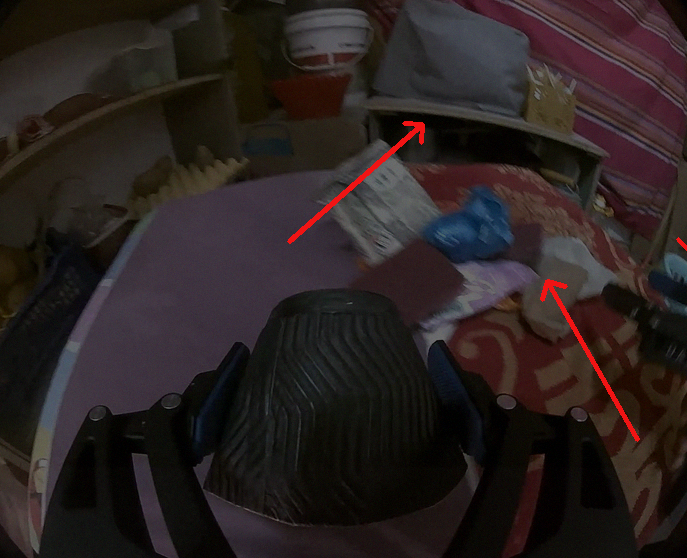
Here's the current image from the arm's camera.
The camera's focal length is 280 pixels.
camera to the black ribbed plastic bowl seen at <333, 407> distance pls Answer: 6.9 cm
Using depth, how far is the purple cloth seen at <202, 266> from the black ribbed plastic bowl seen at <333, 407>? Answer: 24.7 cm
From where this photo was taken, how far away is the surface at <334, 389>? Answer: 7.3 cm
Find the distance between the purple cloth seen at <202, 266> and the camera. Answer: 26.5 cm
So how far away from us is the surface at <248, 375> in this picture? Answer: 8.4 cm
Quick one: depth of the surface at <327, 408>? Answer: 6.9 cm
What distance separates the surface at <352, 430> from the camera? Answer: 6.6 cm
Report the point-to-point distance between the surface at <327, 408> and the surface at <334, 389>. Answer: 0.6 cm
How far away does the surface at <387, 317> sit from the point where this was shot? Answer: 9.6 cm
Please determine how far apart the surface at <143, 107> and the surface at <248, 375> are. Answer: 87.3 cm
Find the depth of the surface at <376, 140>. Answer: 72.1 cm
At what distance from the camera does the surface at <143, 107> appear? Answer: 53.0 cm
